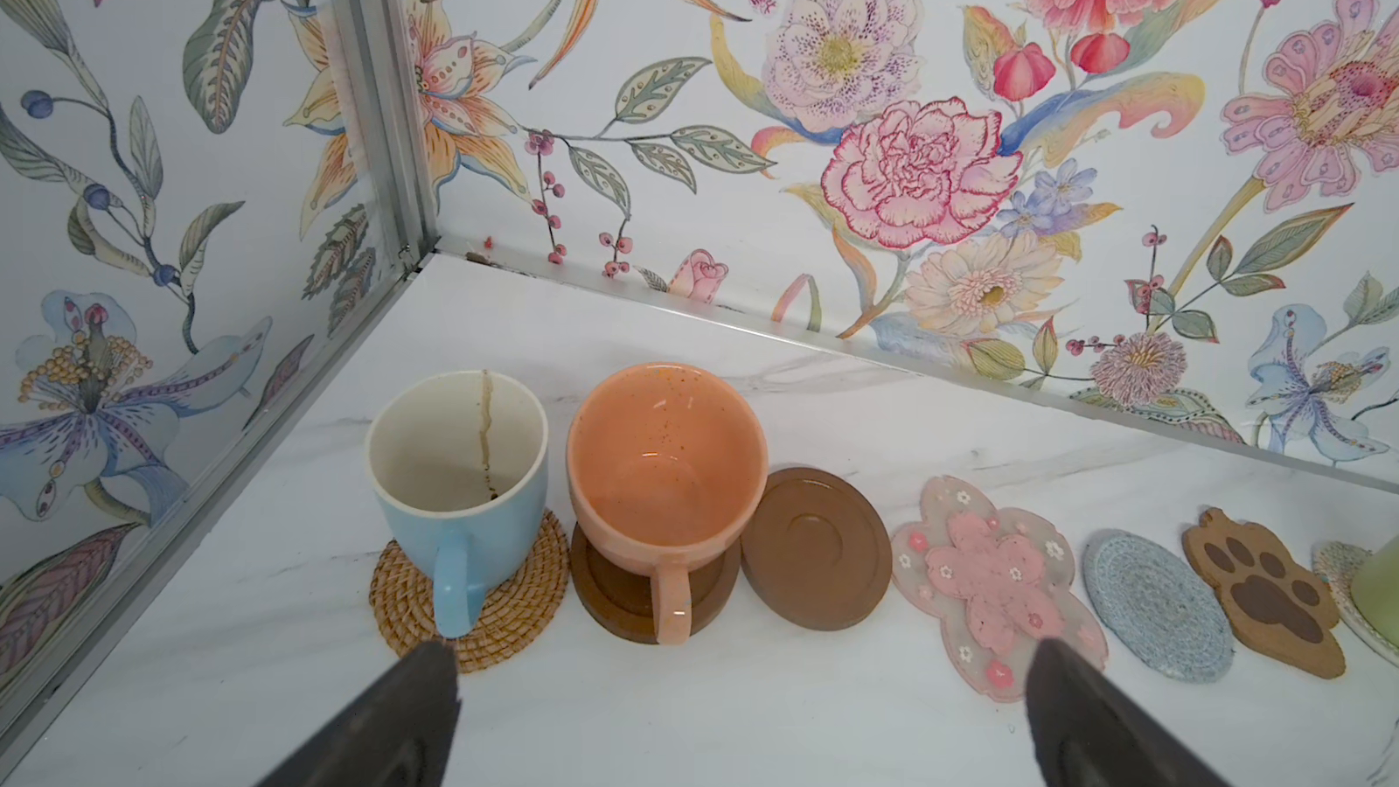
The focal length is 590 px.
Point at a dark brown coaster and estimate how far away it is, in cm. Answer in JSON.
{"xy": [817, 543], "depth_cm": 41.1}
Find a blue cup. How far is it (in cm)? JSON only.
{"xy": [455, 441], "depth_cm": 34.0}
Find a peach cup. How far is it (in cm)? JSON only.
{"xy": [665, 456], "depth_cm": 41.3}
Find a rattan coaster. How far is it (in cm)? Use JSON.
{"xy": [525, 598], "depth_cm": 34.7}
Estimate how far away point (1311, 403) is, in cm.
60.7
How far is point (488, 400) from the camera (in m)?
0.327
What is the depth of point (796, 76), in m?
0.463
